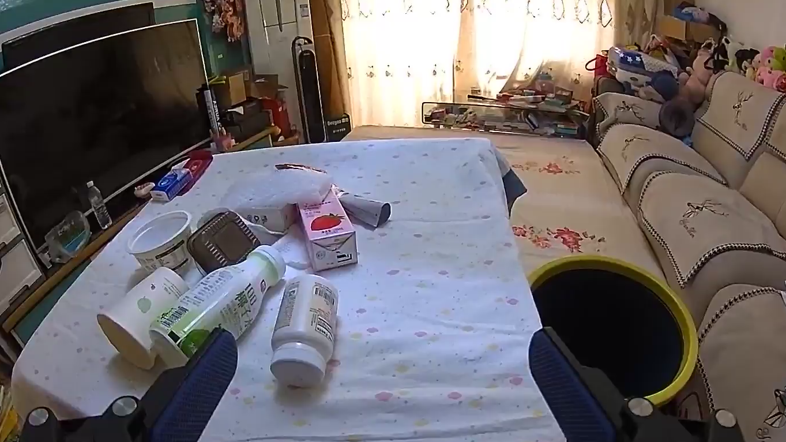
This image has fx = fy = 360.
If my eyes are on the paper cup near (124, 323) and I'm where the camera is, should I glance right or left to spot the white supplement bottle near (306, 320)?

Right.

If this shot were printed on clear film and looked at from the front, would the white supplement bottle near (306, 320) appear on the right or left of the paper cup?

Right.

